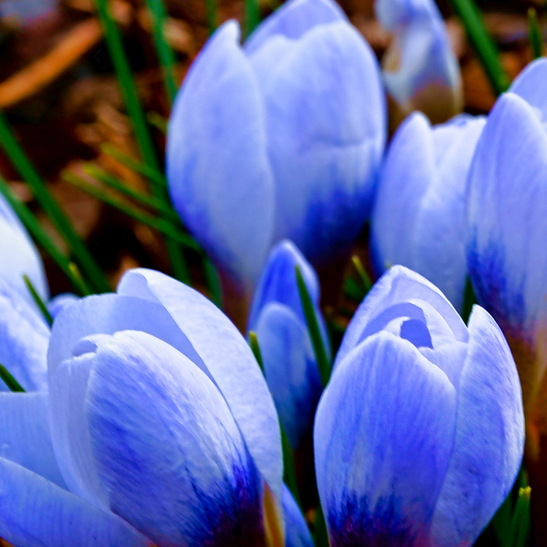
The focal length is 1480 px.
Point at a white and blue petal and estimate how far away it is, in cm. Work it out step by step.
Position in the image: (223, 159)
Endpoints: (212, 34), (237, 280)
Size in pixels = sqrt((237 - 212)^2 + (280 - 34)^2) = 247 px
Real size ≈ 3.0 cm
Distance from the camera = focal length * real size / size in pixels = 1480 * 3.0 / 247 = 18.0 cm
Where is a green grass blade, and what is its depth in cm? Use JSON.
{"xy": [123, 70], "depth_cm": 22.2}
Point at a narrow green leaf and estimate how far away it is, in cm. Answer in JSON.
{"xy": [2, 130], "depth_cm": 21.5}
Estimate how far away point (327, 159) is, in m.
0.181
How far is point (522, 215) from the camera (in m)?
0.163
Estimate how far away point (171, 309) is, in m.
0.152
